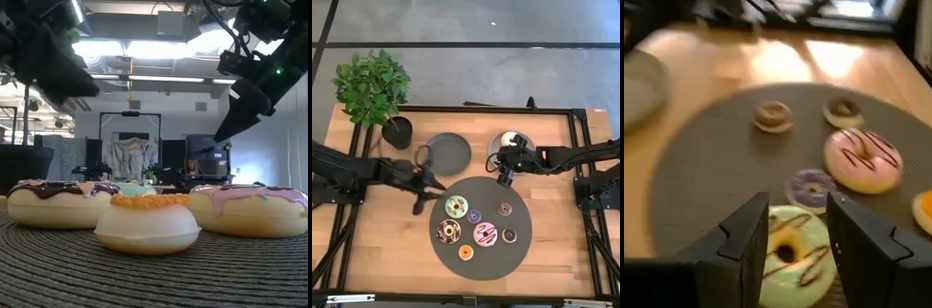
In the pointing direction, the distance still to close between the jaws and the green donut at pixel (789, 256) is 7.7cm.
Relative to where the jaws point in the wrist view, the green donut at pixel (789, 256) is 8.8cm down.
